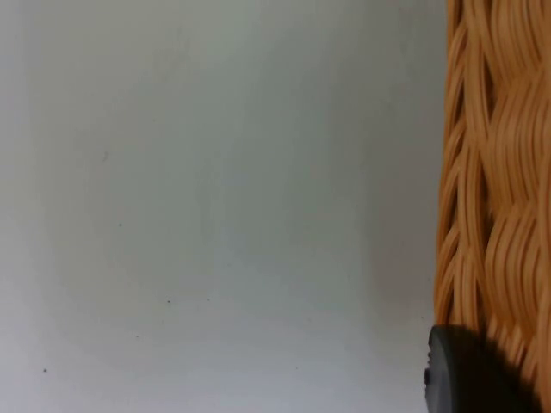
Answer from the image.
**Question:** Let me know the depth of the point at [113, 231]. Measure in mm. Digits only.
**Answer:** 229

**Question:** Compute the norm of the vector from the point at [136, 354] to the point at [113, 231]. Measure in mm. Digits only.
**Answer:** 55

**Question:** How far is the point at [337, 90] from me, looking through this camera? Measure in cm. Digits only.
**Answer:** 27.4

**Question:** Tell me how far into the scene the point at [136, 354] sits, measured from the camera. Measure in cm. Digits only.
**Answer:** 23.3

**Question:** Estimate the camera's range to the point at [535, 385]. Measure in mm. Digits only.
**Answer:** 109

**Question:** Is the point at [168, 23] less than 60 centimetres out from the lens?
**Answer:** yes

